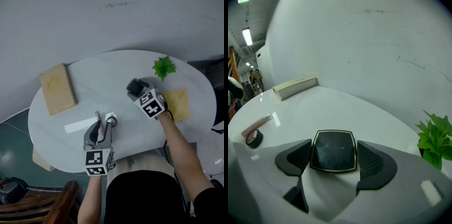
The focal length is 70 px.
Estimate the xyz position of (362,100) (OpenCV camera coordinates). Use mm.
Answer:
(85, -43, 241)

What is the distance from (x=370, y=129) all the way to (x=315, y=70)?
379 millimetres

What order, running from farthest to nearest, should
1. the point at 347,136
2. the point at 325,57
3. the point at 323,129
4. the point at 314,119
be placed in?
the point at 325,57 > the point at 314,119 > the point at 323,129 > the point at 347,136

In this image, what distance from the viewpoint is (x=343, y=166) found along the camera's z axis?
7.6 centimetres

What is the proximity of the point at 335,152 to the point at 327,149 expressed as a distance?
0.040 feet

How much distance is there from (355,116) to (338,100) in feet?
0.325

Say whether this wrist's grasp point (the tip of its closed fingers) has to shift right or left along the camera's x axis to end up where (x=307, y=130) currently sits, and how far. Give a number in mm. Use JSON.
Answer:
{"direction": "left", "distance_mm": 57}

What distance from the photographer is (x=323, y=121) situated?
0.157 m

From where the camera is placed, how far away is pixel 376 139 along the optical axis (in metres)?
0.124

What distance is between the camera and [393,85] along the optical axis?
168mm

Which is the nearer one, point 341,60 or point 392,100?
point 392,100

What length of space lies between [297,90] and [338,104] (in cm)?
22.3

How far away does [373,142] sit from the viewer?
12.1 centimetres

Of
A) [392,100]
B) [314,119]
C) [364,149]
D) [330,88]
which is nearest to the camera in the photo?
[364,149]

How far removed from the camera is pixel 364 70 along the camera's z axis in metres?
0.195

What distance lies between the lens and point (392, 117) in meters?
0.175

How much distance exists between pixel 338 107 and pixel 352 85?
0.381 ft

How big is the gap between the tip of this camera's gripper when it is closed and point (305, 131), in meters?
0.066

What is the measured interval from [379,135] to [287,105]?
29.9 cm

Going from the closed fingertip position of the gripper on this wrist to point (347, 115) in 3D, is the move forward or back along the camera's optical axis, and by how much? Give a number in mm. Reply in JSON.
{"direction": "forward", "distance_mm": 69}

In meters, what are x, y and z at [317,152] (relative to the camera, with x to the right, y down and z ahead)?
(-0.032, 0.060, 0.087)

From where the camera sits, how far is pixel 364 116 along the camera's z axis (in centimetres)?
17.7

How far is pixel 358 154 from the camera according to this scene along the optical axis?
0.296ft

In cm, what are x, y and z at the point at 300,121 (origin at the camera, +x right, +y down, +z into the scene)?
(-10.1, 2.5, 15.2)

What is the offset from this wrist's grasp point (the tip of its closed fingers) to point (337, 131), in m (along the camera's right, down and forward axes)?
(0.010, -0.016, 0.001)

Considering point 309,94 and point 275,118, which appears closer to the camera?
point 275,118
